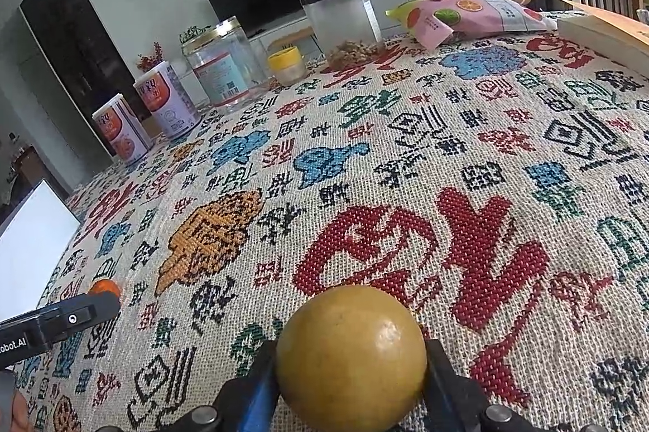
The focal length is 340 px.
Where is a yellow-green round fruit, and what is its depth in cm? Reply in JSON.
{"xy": [351, 359], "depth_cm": 9.3}
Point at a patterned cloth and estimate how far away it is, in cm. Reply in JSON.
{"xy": [587, 233], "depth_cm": 13.1}
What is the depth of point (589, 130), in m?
0.175
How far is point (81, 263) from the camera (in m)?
0.313
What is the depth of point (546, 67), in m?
0.244
